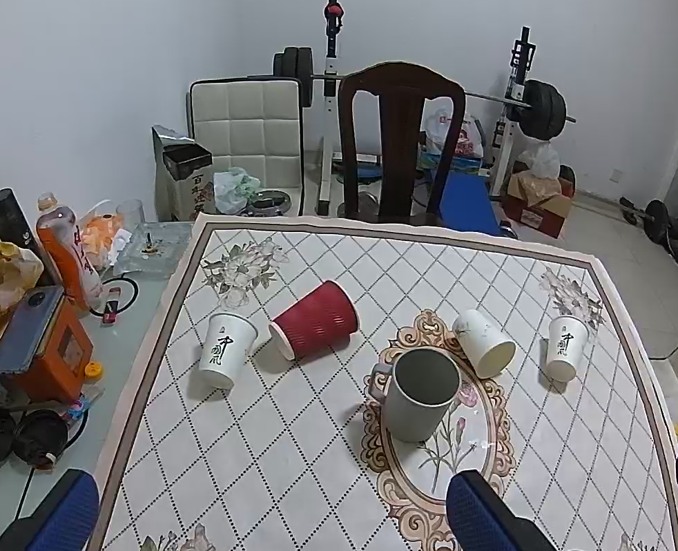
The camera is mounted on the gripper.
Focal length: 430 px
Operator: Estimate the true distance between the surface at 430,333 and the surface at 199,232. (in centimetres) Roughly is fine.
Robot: 49
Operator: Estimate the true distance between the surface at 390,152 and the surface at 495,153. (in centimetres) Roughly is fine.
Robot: 127
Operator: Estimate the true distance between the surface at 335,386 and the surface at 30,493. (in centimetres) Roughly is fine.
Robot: 47
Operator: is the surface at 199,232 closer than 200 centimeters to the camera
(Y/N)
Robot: Y
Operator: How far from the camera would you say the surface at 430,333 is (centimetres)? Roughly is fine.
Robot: 67
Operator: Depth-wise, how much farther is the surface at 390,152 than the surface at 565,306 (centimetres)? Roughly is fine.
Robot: 64
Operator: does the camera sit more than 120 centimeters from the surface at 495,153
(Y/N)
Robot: Y
